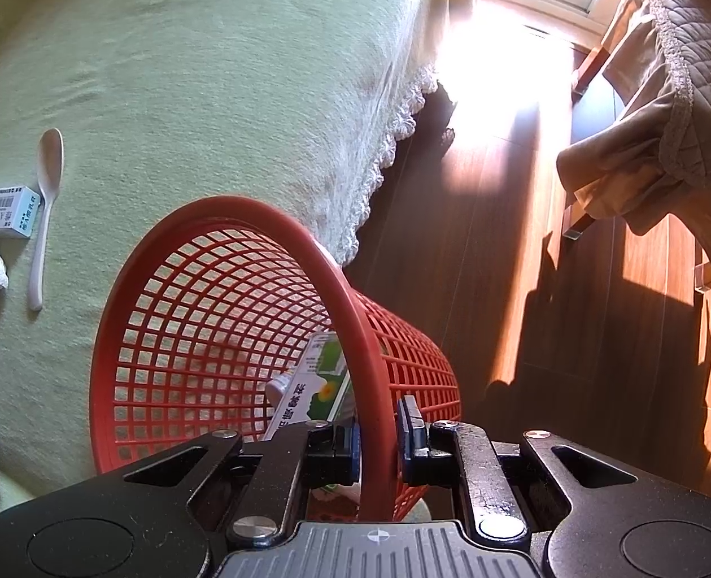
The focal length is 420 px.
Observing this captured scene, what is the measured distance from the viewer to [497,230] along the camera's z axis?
749 millimetres

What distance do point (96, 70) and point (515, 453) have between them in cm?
43.9

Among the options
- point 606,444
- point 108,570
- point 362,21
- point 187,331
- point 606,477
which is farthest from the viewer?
point 606,444

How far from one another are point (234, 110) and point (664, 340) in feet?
2.947

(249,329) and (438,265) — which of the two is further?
(438,265)

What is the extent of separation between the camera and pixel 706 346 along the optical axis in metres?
0.705

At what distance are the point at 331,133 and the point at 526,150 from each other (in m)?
0.652

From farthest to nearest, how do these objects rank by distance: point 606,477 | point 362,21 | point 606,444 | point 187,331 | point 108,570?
point 606,444, point 362,21, point 187,331, point 606,477, point 108,570

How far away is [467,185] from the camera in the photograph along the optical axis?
2.519 ft

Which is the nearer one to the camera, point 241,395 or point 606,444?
point 241,395

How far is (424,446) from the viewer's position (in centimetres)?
9.4

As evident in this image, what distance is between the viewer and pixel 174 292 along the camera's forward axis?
0.188 m

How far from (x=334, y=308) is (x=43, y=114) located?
388 millimetres

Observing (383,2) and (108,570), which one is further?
(383,2)

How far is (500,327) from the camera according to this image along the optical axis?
0.704m

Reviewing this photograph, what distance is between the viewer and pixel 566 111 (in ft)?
2.750

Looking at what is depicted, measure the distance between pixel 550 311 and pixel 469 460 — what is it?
2.378 ft

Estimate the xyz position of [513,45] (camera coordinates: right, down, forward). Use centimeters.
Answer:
(39.7, -63.9, 88.4)

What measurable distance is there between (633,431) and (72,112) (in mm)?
1002

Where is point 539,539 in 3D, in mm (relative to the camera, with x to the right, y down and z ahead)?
(29, 39, 52)

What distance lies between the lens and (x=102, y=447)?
0.507 feet

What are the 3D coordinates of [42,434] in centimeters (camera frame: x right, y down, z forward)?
(-23.4, 10.1, 22.9)

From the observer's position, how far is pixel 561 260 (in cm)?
74.3
